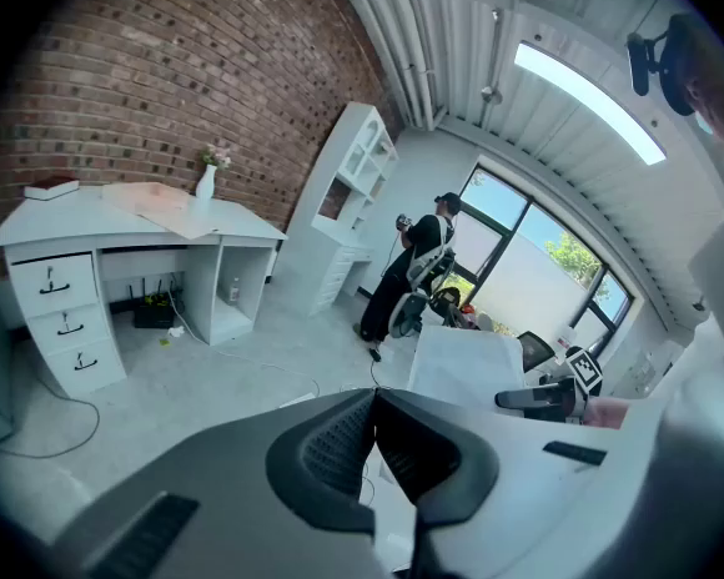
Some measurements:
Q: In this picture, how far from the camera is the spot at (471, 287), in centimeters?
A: Roughly 277.6 centimeters.
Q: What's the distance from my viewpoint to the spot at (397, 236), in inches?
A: Roughly 107.2 inches.
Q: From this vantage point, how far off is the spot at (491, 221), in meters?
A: Roughly 2.528 meters.
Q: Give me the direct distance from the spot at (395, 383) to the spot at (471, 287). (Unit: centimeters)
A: Roughly 208.8 centimeters.
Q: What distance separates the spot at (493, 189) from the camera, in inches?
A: Roughly 95.7 inches.
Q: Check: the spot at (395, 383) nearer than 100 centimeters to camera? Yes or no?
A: No.
